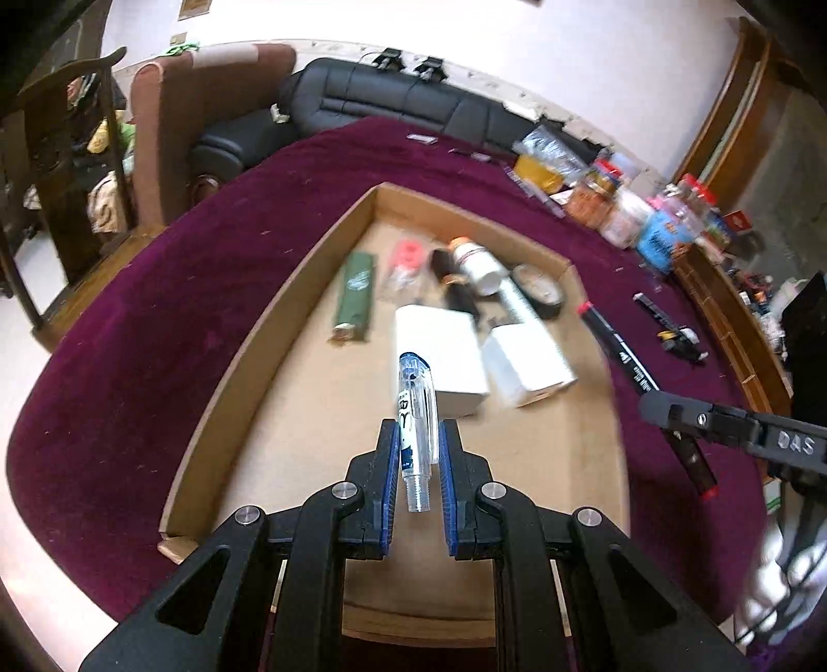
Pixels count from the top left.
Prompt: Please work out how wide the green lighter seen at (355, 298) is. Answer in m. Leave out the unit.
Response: 0.022

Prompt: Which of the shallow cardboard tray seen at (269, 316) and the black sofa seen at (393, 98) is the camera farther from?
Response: black sofa

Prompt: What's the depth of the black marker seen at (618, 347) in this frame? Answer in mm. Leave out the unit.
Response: 154

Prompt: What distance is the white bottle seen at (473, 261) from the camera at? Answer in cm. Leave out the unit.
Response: 23.1

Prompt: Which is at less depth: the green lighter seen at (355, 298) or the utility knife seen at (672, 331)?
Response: green lighter

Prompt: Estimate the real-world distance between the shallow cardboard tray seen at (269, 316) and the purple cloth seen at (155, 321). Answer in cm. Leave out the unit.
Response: 8.5

